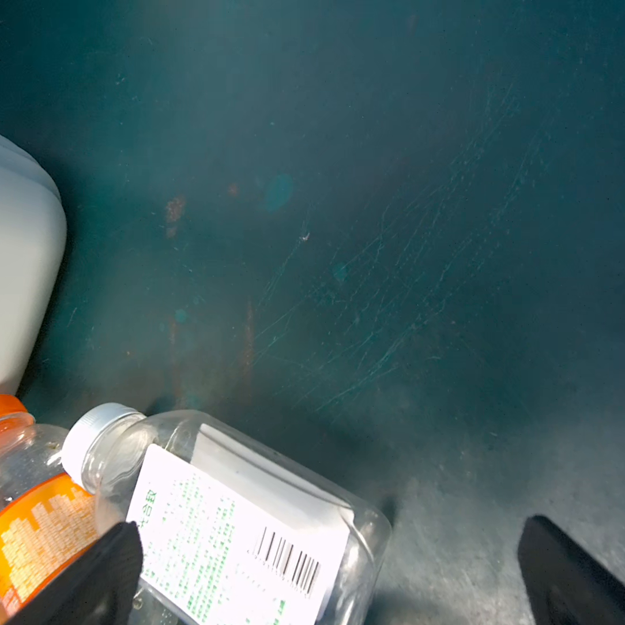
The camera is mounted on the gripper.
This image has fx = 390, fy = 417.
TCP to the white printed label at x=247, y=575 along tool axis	30 millimeters
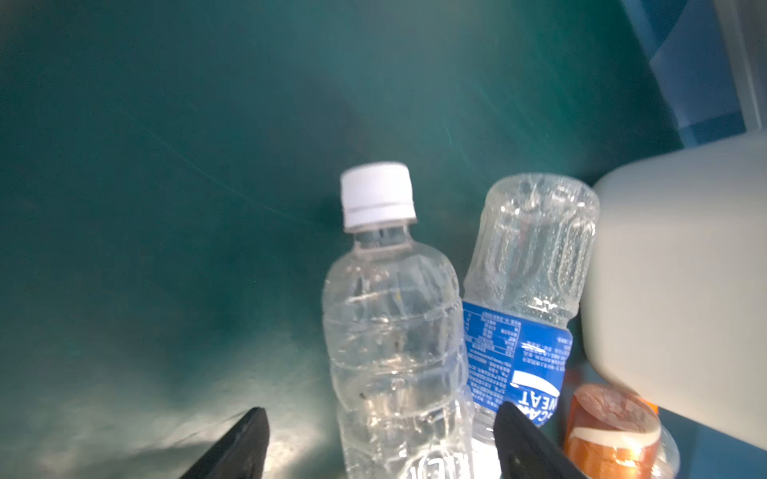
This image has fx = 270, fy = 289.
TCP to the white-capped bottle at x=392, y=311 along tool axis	18 millimeters
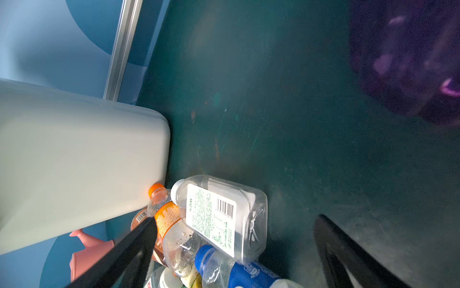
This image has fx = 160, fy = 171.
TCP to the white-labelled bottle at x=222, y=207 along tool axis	63 millimeters
